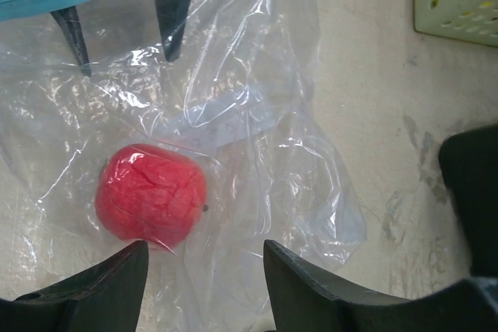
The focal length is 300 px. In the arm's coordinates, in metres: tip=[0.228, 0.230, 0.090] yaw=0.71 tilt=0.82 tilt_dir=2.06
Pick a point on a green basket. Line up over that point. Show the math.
Green basket: pixel (462, 20)
Where the gripper would land: (191, 232)
Gap right in the picture ≈ 0.244 m
Gap up in the picture ≈ 0.173 m
Picture right, in the arm's axes = (cos(yaw), sin(yaw)) = (cos(0.71), sin(0.71)) = (0.758, 0.652)
Picture up, in the arm's axes = (-sin(yaw), cos(yaw)) = (-0.652, 0.758)
Move = gap right × picture right + gap up × picture up = 0.244 × (0.758, 0.652) + 0.173 × (-0.652, 0.758) = (0.072, 0.290) m
Target = tip + move = (0.228, 0.230) + (0.072, 0.290) = (0.300, 0.520) m
Distance to move = √(0.072² + 0.290²) = 0.299 m
Already lined up (within 0.02 m)? 0.299 ≥ 0.02, so no
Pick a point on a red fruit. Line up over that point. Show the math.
Red fruit: pixel (150, 197)
Where the gripper would land: (191, 232)
Gap right in the picture ≈ -0.024 m
Gap up in the picture ≈ 0.022 m
Picture right, in the arm's axes = (cos(yaw), sin(yaw)) = (cos(0.71), sin(0.71)) = (0.758, 0.652)
Picture up, in the arm's axes = (-sin(yaw), cos(yaw)) = (-0.652, 0.758)
Move = gap right × picture right + gap up × picture up = -0.024 × (0.758, 0.652) + 0.022 × (-0.652, 0.758) = (-0.033, 0.001) m
Target = tip + move = (0.228, 0.230) + (-0.033, 0.001) = (0.195, 0.231) m
Distance to move = √((-0.033)² + 0.001²) = 0.033 m
Already lined up (within 0.02 m)? 0.033 ≥ 0.02, so no
